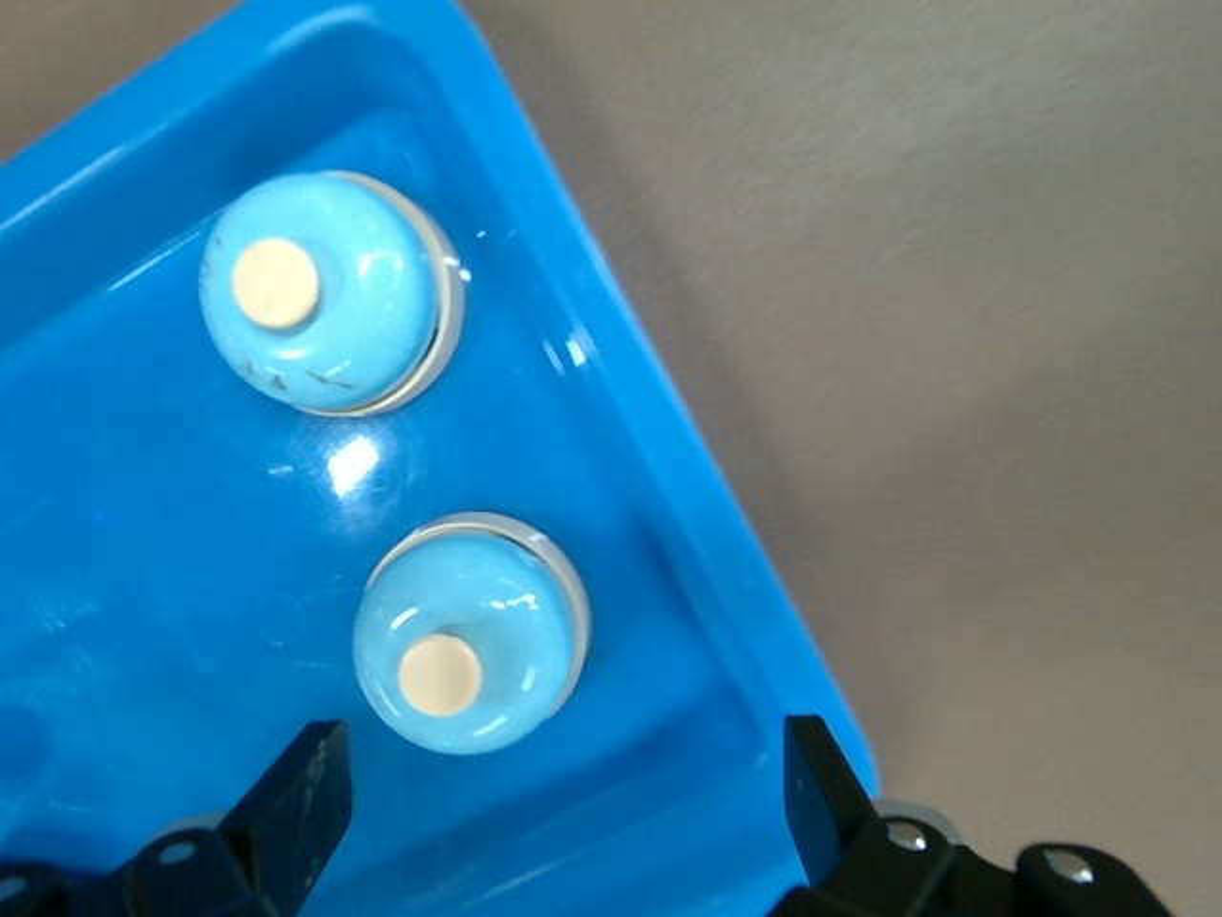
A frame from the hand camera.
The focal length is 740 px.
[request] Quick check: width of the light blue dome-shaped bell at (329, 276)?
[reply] 6.2 centimeters
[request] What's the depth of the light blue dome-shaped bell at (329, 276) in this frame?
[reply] 17.0 centimeters
